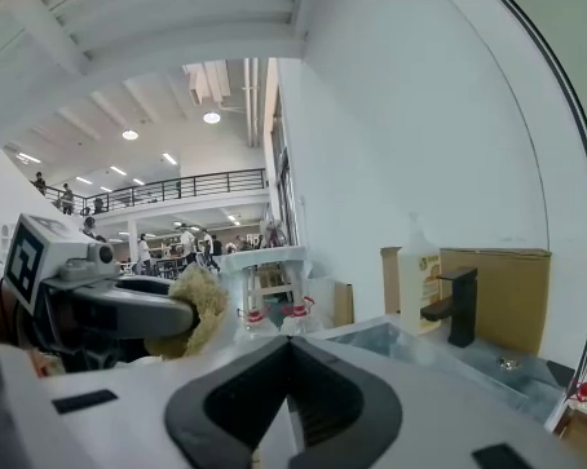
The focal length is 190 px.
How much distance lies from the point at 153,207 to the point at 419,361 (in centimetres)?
644.2

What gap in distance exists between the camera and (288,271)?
1.558m

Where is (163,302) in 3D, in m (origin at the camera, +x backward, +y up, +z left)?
(-0.118, -0.048, 0.092)

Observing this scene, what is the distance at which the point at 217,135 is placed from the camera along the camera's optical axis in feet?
17.295

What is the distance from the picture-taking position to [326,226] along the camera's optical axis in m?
1.488

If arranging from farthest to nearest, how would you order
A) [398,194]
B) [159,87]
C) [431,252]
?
[159,87] > [398,194] > [431,252]

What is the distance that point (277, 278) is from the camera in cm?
244.5

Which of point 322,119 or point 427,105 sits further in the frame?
point 322,119

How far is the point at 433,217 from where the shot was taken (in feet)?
1.740

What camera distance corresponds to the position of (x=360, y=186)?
0.951 m

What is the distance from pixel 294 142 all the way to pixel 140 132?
5.094 metres

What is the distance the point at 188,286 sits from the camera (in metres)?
0.134

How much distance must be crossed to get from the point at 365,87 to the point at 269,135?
5.204 metres

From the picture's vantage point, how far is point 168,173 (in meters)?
5.214

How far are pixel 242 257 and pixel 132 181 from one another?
603.3 cm

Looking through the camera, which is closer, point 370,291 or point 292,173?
point 370,291

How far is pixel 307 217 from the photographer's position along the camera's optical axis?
2.022 m

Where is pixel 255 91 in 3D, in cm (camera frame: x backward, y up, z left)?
(-402.3, 338.8, 88.9)

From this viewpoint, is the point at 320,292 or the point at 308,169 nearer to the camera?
the point at 320,292

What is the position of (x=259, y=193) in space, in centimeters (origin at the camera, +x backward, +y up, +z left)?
(-562.9, 121.7, 100.0)

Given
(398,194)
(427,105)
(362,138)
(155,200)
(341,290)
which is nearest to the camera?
(427,105)

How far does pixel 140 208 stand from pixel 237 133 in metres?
3.622

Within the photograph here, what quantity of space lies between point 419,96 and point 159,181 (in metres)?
6.465
